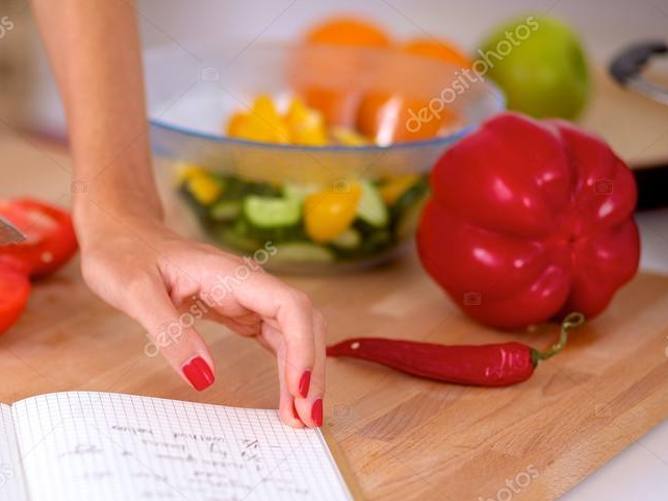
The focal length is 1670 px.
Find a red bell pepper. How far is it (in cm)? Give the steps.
Location: (531, 222)
Opposite edges: (417, 230), (631, 216)
Apparent size = √((631 - 417)² + (230 - 216)²) = 214 px
Physical size ≈ 11.3 cm
Distance from the camera = focal length × physical size / apparent size = 1670 × 11.3 / 214 = 88.2 cm
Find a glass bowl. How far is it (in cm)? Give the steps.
Location: (308, 174)
Opposite edges: (158, 160), (503, 106)
Apparent size = √((503 - 158)² + (160 - 106)²) = 349 px
Physical size ≈ 20.5 cm
Distance from the camera = focal length × physical size / apparent size = 1670 × 20.5 / 349 = 98.1 cm
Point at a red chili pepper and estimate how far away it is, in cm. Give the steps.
Location: (455, 357)
Opposite edges: (325, 352), (563, 346)
Apparent size = √((563 - 325)² + (352 - 346)²) = 238 px
Physical size ≈ 12.1 cm
Distance from the camera = focal length × physical size / apparent size = 1670 × 12.1 / 238 = 84.9 cm
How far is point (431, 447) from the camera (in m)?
0.792
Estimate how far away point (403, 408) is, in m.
0.828
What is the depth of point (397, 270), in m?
0.993
